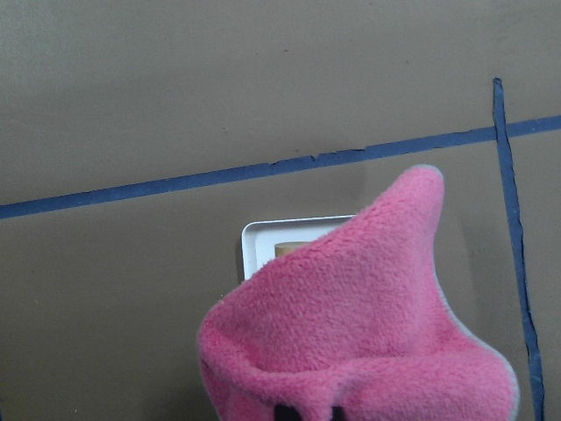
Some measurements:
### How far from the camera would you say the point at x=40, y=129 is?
Maybe 30.3 cm.

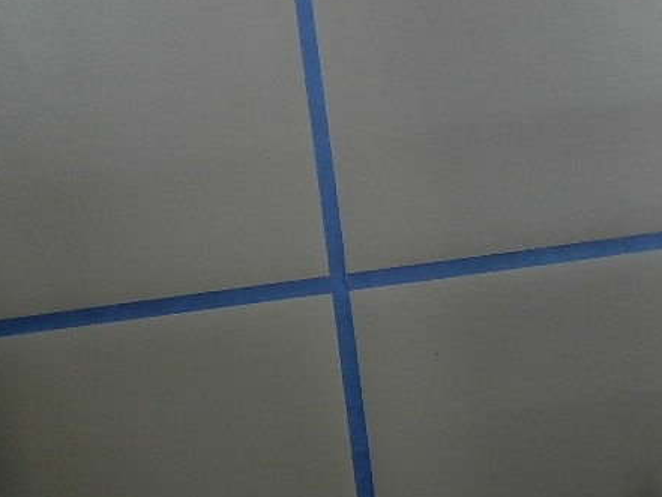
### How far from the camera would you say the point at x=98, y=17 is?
Maybe 43.5 cm.

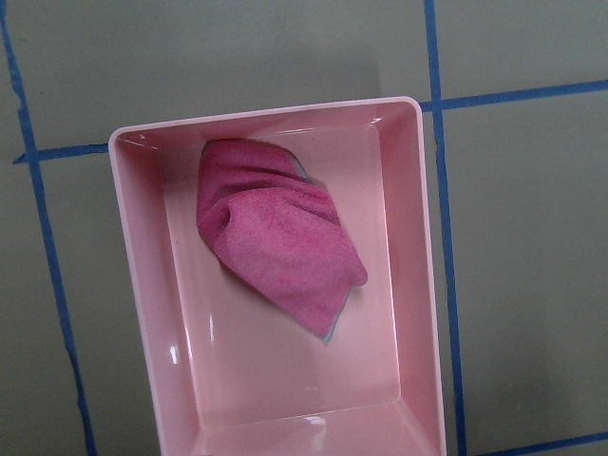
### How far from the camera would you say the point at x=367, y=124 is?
Maybe 44.6 cm.

